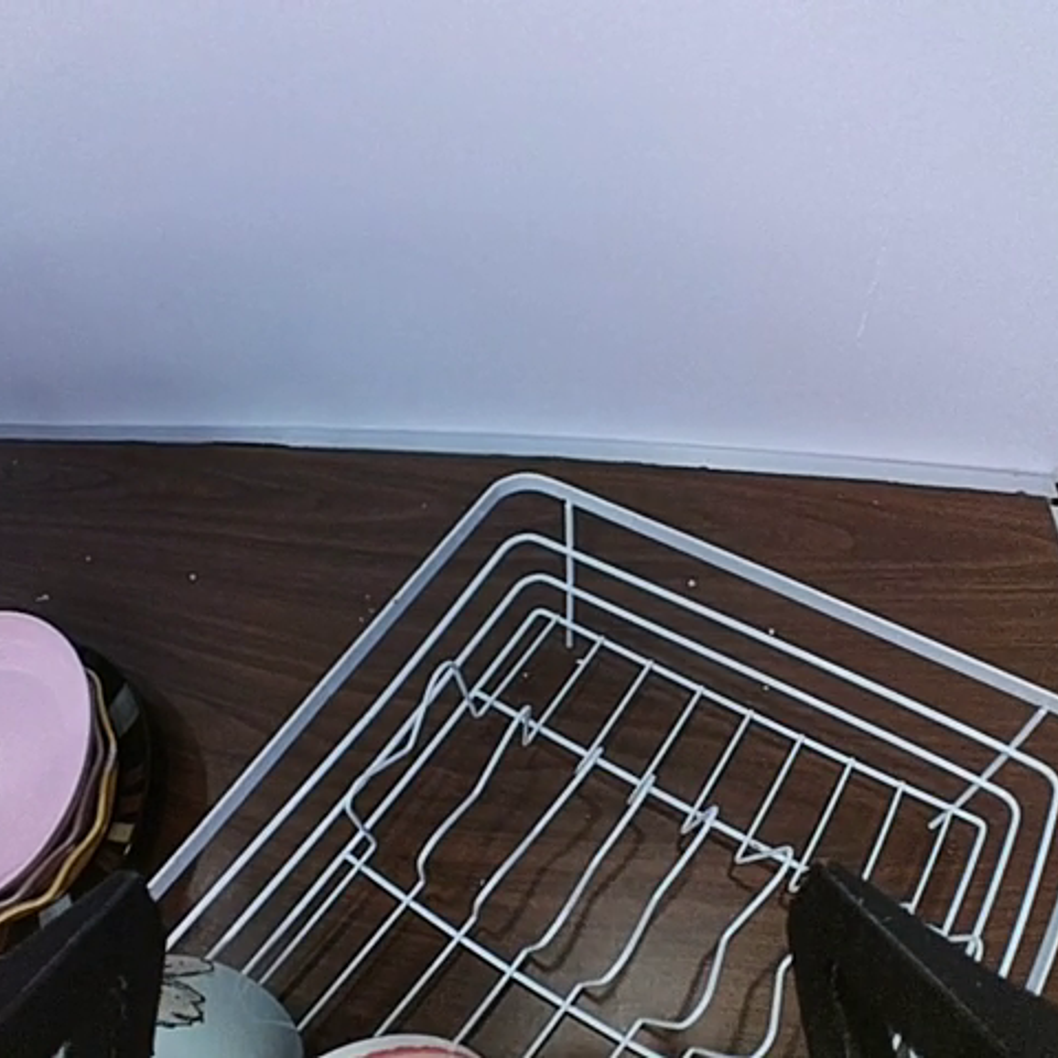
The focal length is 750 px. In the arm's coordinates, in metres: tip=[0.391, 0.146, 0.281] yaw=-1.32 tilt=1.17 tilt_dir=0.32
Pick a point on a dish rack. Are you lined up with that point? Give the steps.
Dish rack: pixel (532, 832)
Where the gripper would land if lowered vertically: (578, 1036)
Gap right in the picture ≈ -0.016 m
Gap up in the picture ≈ 0.106 m
Picture right, in the arm's axes = (cos(yaw), sin(yaw)) = (cos(-1.32), sin(-1.32)) = (0.248, -0.969)
Picture up, in the arm's axes = (-sin(yaw), cos(yaw)) = (0.969, 0.248)
Move = gap right · picture right + gap up · picture up = -0.016 · (0.248, -0.969) + 0.106 · (0.969, 0.248) = (0.099, 0.042) m
Target = tip + move = (0.391, 0.146) + (0.099, 0.042) = (0.490, 0.188) m
Length of the move = √(0.099² + 0.042²) = 0.108 m
Lined up (within 0.02 m)? 0.108 ≥ 0.02, so no
